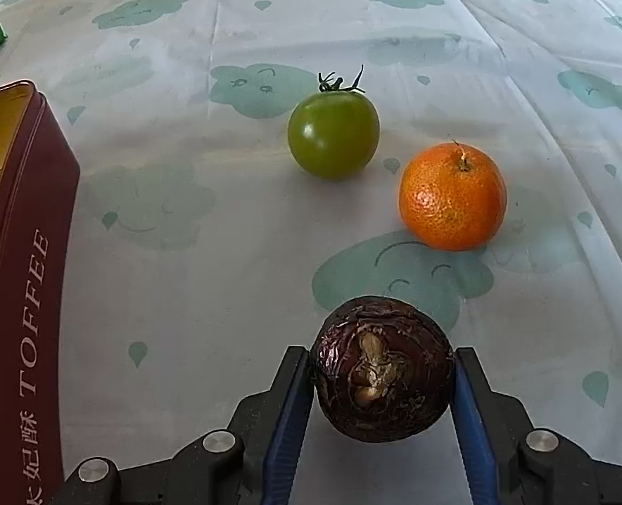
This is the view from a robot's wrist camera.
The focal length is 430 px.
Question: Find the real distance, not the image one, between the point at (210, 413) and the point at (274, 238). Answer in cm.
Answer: Roughly 6.8 cm

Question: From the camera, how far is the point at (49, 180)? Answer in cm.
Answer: Roughly 14.6 cm

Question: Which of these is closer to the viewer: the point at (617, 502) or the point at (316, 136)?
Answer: The point at (617, 502)

